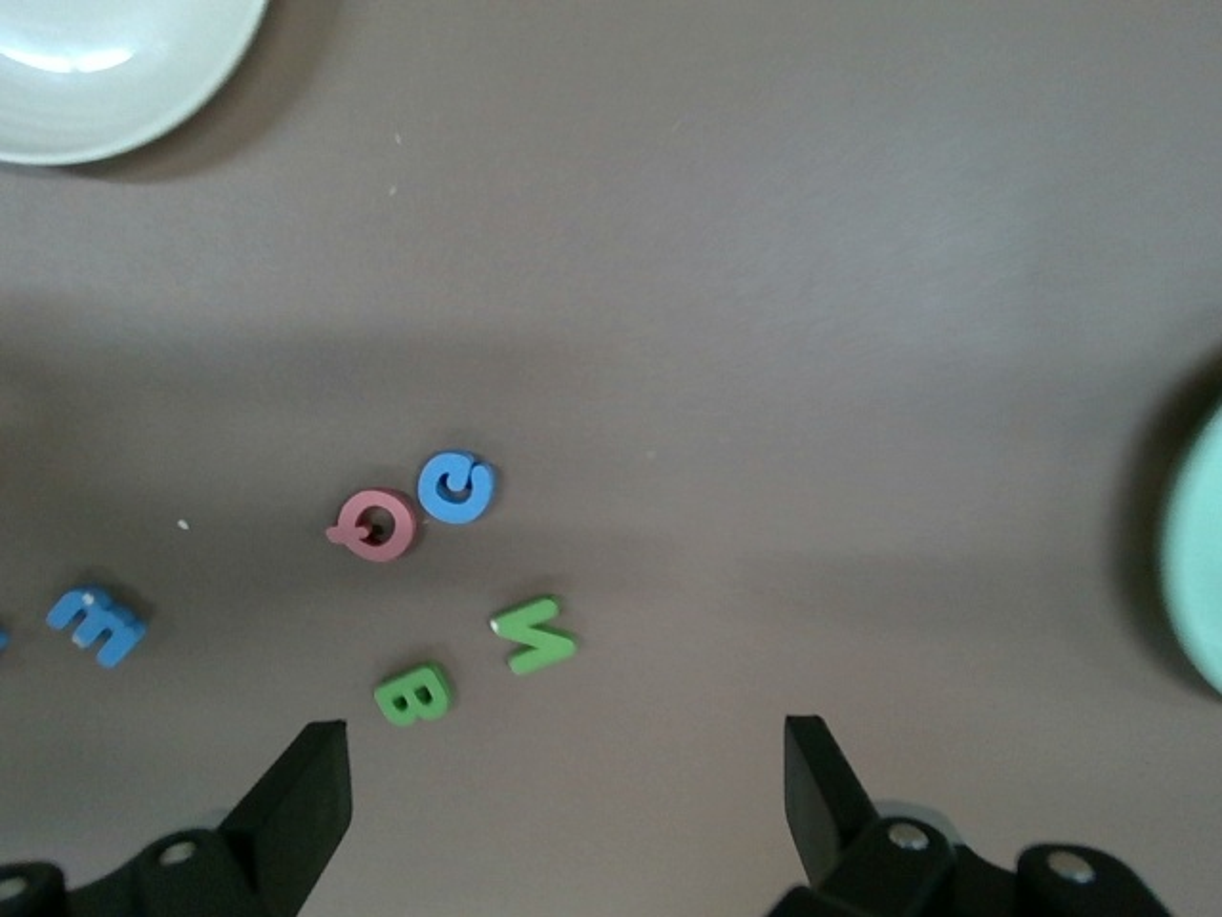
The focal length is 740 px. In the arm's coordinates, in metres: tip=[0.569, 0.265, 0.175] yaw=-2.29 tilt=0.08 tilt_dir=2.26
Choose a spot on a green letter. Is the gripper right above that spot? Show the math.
Green letter: at (520, 625)
Going straight down, the gripper lands at: (592, 520)
Error right in the picture ≈ -0.033 m
Error up in the picture ≈ -0.047 m
Picture right, in the arm's axes = (cos(yaw), sin(yaw)) = (cos(-2.29), sin(-2.29)) = (-0.659, -0.752)
Picture up, in the arm's axes = (-sin(yaw), cos(yaw)) = (0.752, -0.659)
Move = error right × picture right + error up × picture up = -0.033 × (-0.659, -0.752) + (-0.047) × (0.752, -0.659) = (-0.014, 0.056) m
New position = tip + move = (0.569, 0.265) + (-0.014, 0.056) = (0.555, 0.321) m
Distance to move = √((-0.014)² + 0.056²) = 0.058 m
Lined up (within 0.02 m)? 0.058 ≥ 0.02, so no
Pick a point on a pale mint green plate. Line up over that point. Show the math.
Pale mint green plate: at (1194, 505)
Going straight down, the gripper lands at: (592, 520)
Error right in the picture ≈ 0.261 m
Error up in the picture ≈ 0.008 m
Picture right, in the arm's axes = (cos(yaw), sin(yaw)) = (cos(-2.29), sin(-2.29)) = (-0.659, -0.752)
Picture up, in the arm's axes = (-sin(yaw), cos(yaw)) = (0.752, -0.659)
Move = error right × picture right + error up × picture up = 0.261 × (-0.659, -0.752) + 0.008 × (0.752, -0.659) = (-0.166, -0.202) m
New position = tip + move = (0.569, 0.265) + (-0.166, -0.202) = (0.403, 0.063) m
Distance to move = √((-0.166)² + (-0.202)²) = 0.261 m
Lined up to begin with (within 0.02 m)? 0.261 ≥ 0.02, so no
